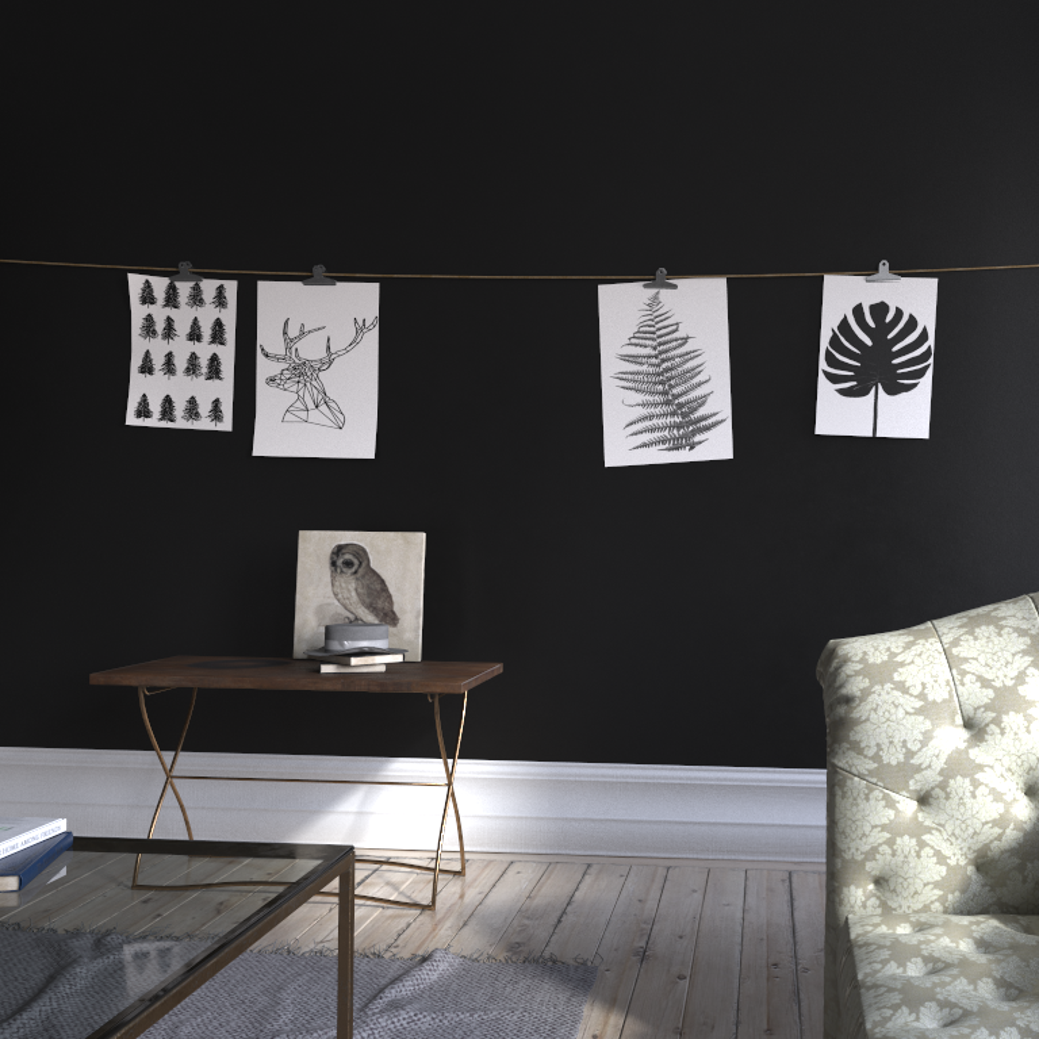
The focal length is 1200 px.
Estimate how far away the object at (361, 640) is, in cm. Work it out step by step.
Edge pixels: (310, 654), (403, 650)
True size ≈ 29.5 cm
Size in the image = √((403 − 310)² + (654 − 650)²) = 93 px
Distance from the camera = focal length × true size ÷ size in the image = 1200 × 29.5 ÷ 93 = 380.6 cm
